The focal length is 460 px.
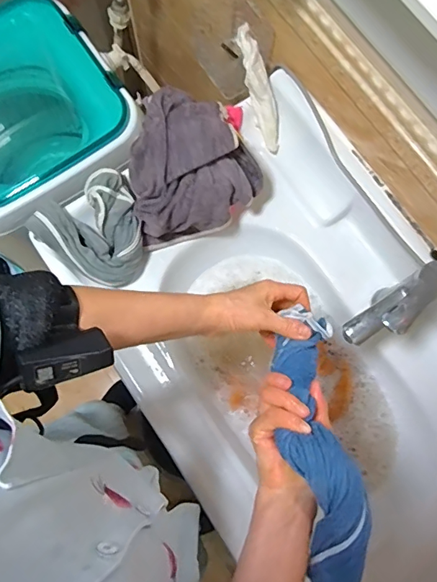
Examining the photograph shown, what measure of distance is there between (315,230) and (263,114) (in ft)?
0.67

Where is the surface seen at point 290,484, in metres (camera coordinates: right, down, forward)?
(0.065, 0.175, 0.420)

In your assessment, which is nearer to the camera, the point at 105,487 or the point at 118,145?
the point at 105,487

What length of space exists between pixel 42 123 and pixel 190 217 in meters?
0.65

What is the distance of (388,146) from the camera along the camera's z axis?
637 mm

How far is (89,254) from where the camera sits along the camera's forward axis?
67.6 cm

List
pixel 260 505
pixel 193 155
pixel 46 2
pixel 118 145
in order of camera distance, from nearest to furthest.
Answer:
1. pixel 260 505
2. pixel 193 155
3. pixel 118 145
4. pixel 46 2

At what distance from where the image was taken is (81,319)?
401 millimetres

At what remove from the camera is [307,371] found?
18.36 inches

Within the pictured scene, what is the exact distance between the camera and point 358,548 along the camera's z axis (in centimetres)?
39.6

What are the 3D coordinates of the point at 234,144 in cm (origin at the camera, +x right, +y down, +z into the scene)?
(2.3, -20.5, 65.1)

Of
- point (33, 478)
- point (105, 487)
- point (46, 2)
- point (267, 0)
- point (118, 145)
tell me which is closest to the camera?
point (33, 478)

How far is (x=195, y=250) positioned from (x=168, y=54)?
64.5 centimetres

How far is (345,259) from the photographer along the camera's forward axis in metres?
0.77

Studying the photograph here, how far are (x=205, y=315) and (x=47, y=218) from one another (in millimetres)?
338

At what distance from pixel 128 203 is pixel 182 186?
0.09 meters

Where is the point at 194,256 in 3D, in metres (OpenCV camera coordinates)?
(-0.040, -0.057, 0.770)

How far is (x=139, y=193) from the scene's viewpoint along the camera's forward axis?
0.69 metres

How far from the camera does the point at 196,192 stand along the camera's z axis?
67.3 cm

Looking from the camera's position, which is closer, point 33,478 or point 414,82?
point 33,478

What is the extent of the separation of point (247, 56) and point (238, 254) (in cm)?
30.8

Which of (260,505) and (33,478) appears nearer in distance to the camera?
(33,478)

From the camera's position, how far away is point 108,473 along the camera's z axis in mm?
377
